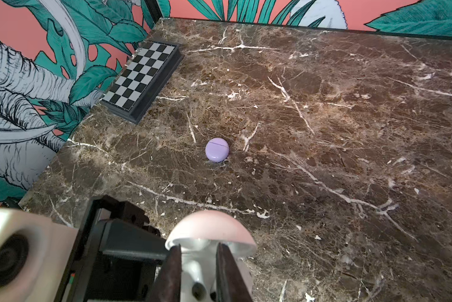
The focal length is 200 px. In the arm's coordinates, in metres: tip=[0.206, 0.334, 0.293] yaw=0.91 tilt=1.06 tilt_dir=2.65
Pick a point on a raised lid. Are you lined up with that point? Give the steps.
Raised lid: at (210, 225)
Where the gripper would land, going straight down: (202, 257)
Offset right in the picture ≈ 0.007 m
Offset up in the picture ≈ 0.012 m
Picture right, in the arm's axes = (cos(yaw), sin(yaw)) = (cos(0.91), sin(0.91)) = (0.614, 0.790)
Picture up, in the arm's axes = (-sin(yaw), cos(yaw)) = (-0.790, 0.614)
Move = offset right · picture right + offset up · picture up = 0.007 · (0.614, 0.790) + 0.012 · (-0.790, 0.614) = (-0.005, 0.013) m
Goal = tip + move = (0.206, 0.334) + (-0.005, 0.013) = (0.201, 0.347) m
Distance to move = √((-0.005)² + 0.013²) = 0.014 m
Lined up (within 0.02 m)? 0.014 < 0.02, so yes
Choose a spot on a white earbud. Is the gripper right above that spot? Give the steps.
White earbud: at (196, 274)
Where the gripper would land, going straight down: (202, 257)
Offset right in the picture ≈ -0.003 m
Offset up in the picture ≈ -0.007 m
Picture right, in the arm's axes = (cos(yaw), sin(yaw)) = (cos(0.91), sin(0.91)) = (0.614, 0.790)
Picture up, in the arm's axes = (-sin(yaw), cos(yaw)) = (-0.790, 0.614)
Move = offset right · picture right + offset up · picture up = -0.003 · (0.614, 0.790) + (-0.007) · (-0.790, 0.614) = (0.004, -0.007) m
Goal = tip + move = (0.206, 0.334) + (0.004, -0.007) = (0.210, 0.327) m
Distance to move = √(0.004² + (-0.007)²) = 0.008 m
Lined up (within 0.02 m)? 0.008 < 0.02, so yes
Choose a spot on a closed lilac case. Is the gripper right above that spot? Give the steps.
Closed lilac case: at (217, 149)
Where the gripper would land, going straight down: (202, 257)
Offset right in the picture ≈ -0.027 m (as if seen from straight overhead; perspective puts the point's pixel right of the landing spot)
Offset up in the picture ≈ 0.197 m
Picture right, in the arm's axes = (cos(yaw), sin(yaw)) = (cos(0.91), sin(0.91)) = (0.614, 0.790)
Picture up, in the arm's axes = (-sin(yaw), cos(yaw)) = (-0.790, 0.614)
Move = offset right · picture right + offset up · picture up = -0.027 · (0.614, 0.790) + 0.197 · (-0.790, 0.614) = (-0.172, 0.100) m
Goal = tip + move = (0.206, 0.334) + (-0.172, 0.100) = (0.034, 0.434) m
Distance to move = √((-0.172)² + 0.100²) = 0.199 m
Lined up (within 0.02 m)? 0.199 ≥ 0.02, so no
